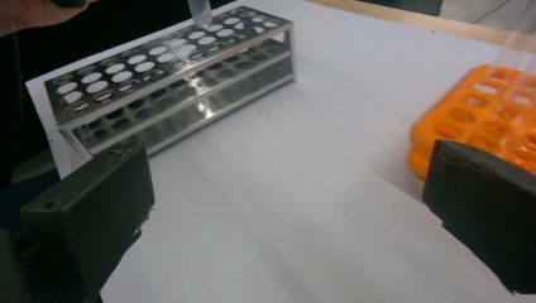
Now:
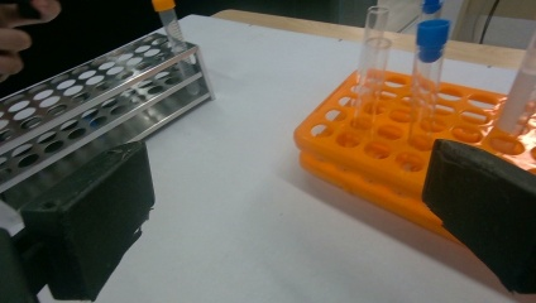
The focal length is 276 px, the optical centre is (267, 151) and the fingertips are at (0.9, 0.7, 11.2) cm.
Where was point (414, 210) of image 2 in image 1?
out of view
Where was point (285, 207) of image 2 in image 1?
[386, 207]
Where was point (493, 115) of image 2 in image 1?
out of view
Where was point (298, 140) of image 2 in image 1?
[415, 136]
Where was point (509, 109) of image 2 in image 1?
out of view
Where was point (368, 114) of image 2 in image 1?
[503, 118]
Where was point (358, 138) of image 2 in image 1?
[496, 144]
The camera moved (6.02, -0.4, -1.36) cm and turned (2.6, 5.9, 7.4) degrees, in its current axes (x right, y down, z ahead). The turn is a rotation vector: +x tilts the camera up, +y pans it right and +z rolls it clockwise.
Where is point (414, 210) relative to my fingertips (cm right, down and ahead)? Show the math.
Match in image 1: out of view, so can't triangulate
Depth by eye: about 18.3 cm
Right of the camera = (x - centre x) * depth / focal length = (414 - 267) * 18.3 / 276 = 9.7 cm
Down from the camera = (y - centre y) * depth / focal length = (210 - 151) * 18.3 / 276 = 3.9 cm
From the fingertips = (right, down, depth) - fingertips = (9.7, 3.9, 18.3) - (0.9, 0.7, 11.2) = (8.8, 3.2, 7.1) cm
Between the fingers? no
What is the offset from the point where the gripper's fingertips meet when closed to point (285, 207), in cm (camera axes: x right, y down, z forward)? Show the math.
Match in image 1: (386, 207)
Lens distortion: small
With the camera's turn undone = (386, 207) rotated by (-2.6, -5.9, -7.4) degrees = (361, 204)
Parallax in x = 361 - 285 = 76 px
Pixels from centre = 361 - 267 = 94 px
Depth = (focal length * move right - pixels from centre * move ahead) / parallax = (276 * 6.02 - 94 * (-1.36)) / 76 = (1661.52 - (-127.84)) / 76 = 1789.36 / 76 = 23.5 cm
Right of the camera = (x - centre x) * depth / focal length = (285 - 267) * 23.5 / 276 = 1.5 cm
Down from the camera = (y - centre y) * depth / focal length = (207 - 151) * 23.5 / 276 = 4.8 cm
From the fingertips = (right, down, depth) - fingertips = (1.5, 4.8, 23.5) - (0.9, 0.7, 11.2) = (0.6, 4.1, 12.3) cm
Between the fingers? no
